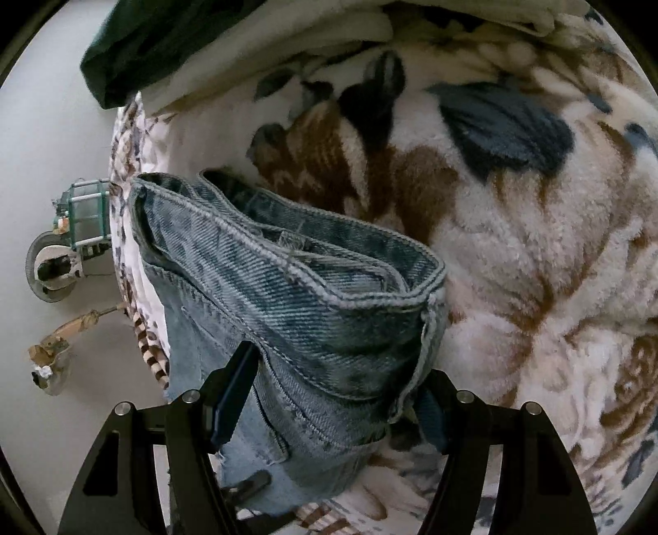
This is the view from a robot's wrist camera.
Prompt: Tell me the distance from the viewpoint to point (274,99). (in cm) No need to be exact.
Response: 12 cm

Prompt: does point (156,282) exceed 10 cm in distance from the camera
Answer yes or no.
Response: yes

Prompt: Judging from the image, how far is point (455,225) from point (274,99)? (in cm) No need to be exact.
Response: 12 cm

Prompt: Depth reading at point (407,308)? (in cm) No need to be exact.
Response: 8 cm

